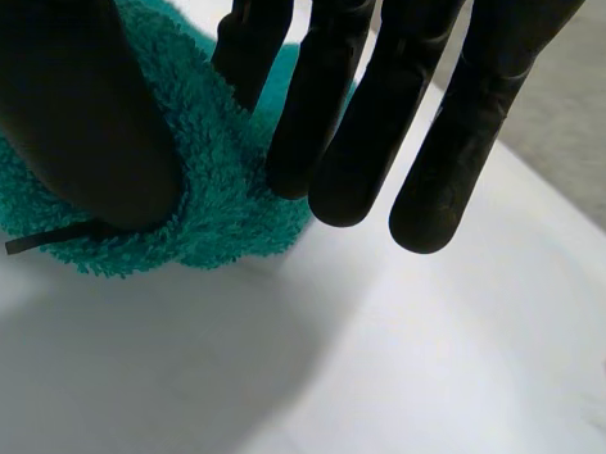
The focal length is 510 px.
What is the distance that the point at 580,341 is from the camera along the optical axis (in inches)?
12.87

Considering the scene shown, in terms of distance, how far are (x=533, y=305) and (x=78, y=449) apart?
0.285 m

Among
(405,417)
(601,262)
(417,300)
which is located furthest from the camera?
(601,262)

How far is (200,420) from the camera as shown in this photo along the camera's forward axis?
0.454ft

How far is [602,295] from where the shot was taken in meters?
0.419

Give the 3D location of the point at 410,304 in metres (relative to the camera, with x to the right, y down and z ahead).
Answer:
(0.050, 0.037, 0.242)

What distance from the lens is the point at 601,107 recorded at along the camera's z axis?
1.845 ft

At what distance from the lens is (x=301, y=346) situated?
0.594 feet

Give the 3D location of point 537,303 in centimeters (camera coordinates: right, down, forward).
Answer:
(14.8, 4.9, 32.9)

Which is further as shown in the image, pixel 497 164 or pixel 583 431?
pixel 497 164

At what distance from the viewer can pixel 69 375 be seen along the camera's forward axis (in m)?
0.126

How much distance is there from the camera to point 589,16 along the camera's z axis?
1.786ft

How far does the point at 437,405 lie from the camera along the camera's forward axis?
20.2cm

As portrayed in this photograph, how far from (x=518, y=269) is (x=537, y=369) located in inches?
3.72

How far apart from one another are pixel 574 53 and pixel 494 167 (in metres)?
0.172

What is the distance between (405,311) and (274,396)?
96 millimetres

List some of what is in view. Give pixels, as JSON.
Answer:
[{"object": "towel", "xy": [215, 191]}]

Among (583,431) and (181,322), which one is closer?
(181,322)
